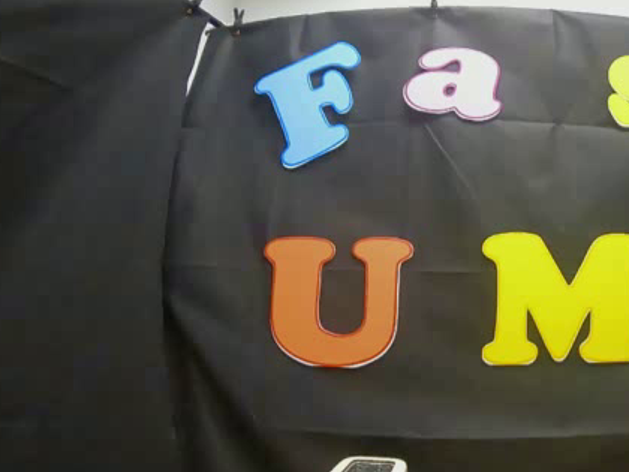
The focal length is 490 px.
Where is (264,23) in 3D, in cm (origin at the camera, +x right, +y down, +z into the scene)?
(-20.2, -68.8, 127.8)

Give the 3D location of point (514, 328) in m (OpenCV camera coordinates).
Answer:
(0.384, 0.206, 0.854)

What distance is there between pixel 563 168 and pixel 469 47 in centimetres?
44.0

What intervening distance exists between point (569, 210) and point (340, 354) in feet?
1.911

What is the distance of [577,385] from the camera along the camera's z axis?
0.776m

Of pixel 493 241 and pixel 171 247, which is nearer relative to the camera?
pixel 493 241

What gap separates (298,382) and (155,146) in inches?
27.48

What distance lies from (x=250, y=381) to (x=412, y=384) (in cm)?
34.9

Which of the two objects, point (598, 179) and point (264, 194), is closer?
point (598, 179)

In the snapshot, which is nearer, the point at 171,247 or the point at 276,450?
the point at 276,450

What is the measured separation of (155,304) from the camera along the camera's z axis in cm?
103.4

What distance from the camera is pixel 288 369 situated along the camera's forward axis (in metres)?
0.971

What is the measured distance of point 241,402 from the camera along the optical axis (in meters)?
0.982

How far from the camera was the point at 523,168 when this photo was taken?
93.4 cm

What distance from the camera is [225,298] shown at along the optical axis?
3.451ft

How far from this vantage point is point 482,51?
1.056 metres

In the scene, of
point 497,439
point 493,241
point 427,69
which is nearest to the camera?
point 497,439

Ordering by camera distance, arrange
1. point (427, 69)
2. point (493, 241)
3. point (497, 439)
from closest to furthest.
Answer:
point (497, 439), point (493, 241), point (427, 69)

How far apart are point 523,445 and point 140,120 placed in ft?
3.835

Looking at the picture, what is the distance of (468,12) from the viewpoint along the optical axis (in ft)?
3.681

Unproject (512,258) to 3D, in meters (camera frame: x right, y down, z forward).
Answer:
(0.392, 0.048, 0.890)

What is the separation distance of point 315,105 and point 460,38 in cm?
40.9

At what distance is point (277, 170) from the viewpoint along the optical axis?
1104 millimetres
